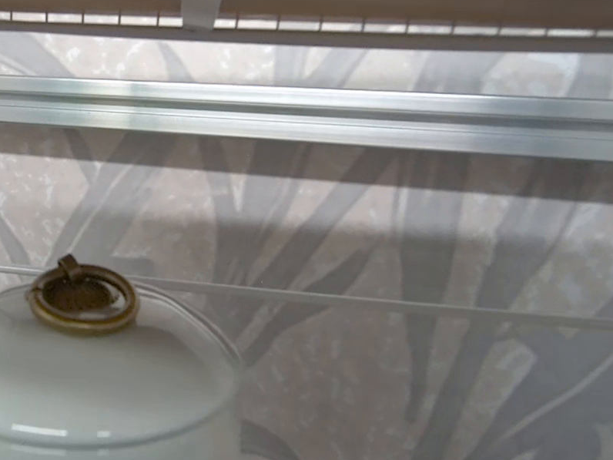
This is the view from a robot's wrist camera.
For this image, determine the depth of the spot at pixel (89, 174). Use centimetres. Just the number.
35
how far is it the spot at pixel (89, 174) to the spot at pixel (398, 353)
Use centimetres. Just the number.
24
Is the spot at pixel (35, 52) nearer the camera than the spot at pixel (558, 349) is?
yes
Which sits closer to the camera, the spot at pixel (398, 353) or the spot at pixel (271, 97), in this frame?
spot at pixel (271, 97)
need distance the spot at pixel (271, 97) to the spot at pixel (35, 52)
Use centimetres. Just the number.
17
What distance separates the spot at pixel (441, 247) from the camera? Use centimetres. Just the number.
38
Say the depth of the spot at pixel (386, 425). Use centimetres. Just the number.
40
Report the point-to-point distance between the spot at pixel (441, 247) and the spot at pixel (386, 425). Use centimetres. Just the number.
12
